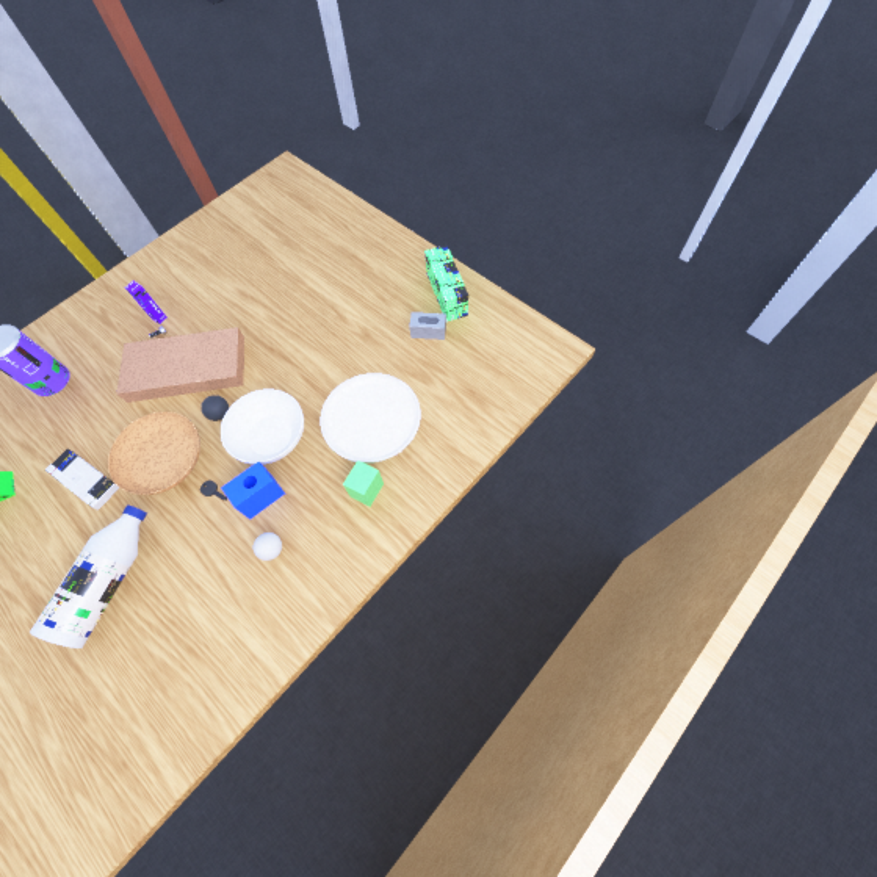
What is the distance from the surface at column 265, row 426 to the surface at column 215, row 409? 3.2 inches
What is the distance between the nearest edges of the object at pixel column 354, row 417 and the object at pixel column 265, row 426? 1.1 inches
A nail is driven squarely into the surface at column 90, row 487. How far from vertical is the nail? 0°
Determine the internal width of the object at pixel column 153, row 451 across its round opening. 5.5 inches
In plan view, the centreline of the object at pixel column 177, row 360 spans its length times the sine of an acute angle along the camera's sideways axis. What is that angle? 87°
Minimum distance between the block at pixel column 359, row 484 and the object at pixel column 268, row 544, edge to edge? 4.6 inches
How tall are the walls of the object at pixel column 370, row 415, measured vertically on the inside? 0.5 inches
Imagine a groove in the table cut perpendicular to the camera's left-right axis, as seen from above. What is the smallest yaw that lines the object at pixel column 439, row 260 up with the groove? 12°
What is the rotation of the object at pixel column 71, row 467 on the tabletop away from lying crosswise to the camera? 33°
